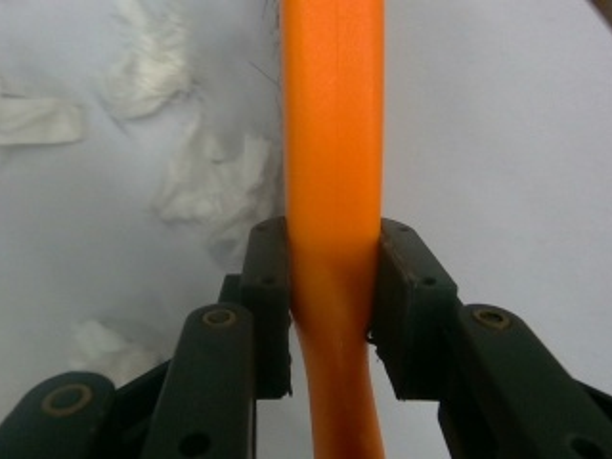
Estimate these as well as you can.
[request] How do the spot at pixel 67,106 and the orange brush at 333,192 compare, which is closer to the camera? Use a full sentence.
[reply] Between the spot at pixel 67,106 and the orange brush at 333,192, the one that comes first in depth is the orange brush at 333,192.
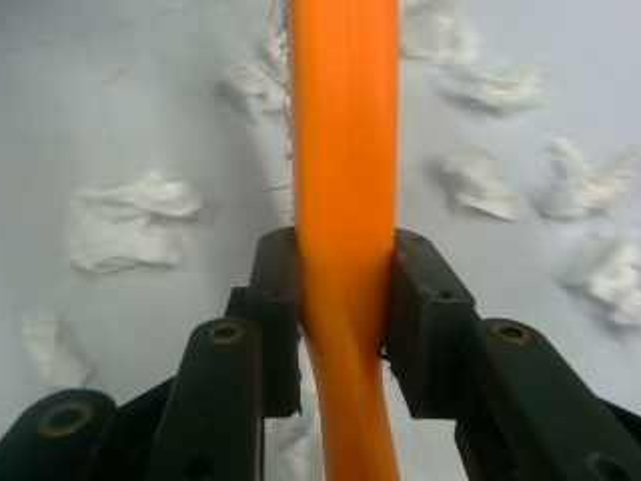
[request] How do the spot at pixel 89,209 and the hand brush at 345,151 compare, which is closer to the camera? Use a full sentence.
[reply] Between the spot at pixel 89,209 and the hand brush at 345,151, the one that comes first in depth is the hand brush at 345,151.
